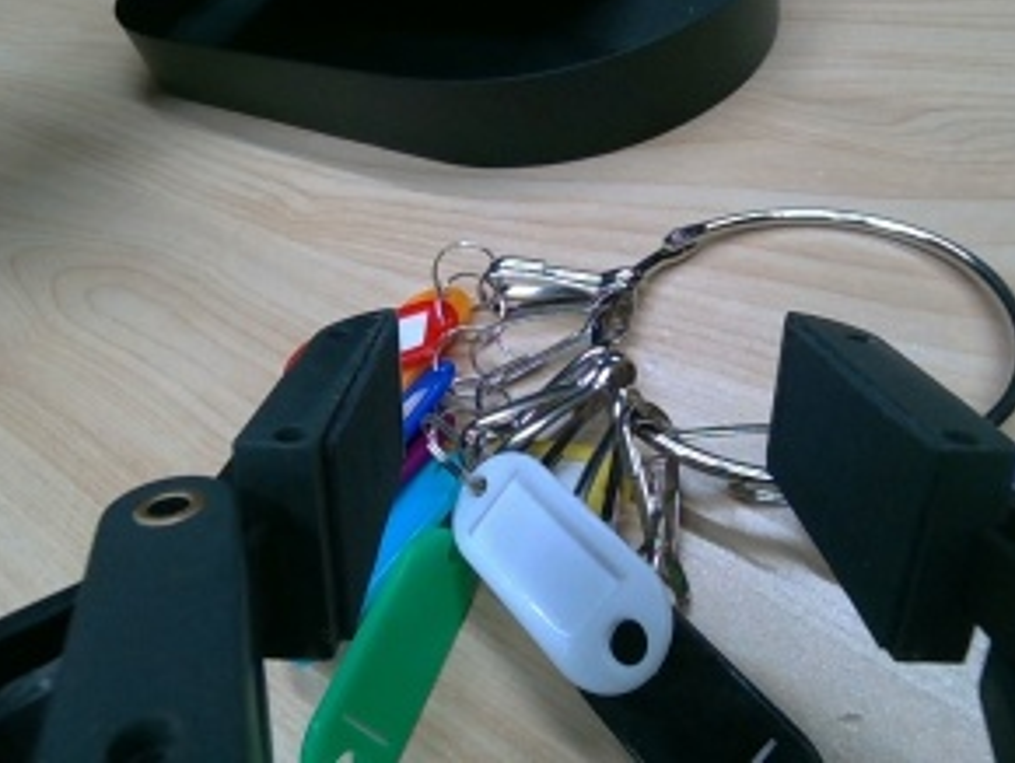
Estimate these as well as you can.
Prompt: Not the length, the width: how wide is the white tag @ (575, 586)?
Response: 0.020 m

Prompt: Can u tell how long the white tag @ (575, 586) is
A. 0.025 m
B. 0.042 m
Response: B

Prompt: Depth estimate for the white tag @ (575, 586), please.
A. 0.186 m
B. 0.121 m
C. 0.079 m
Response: B

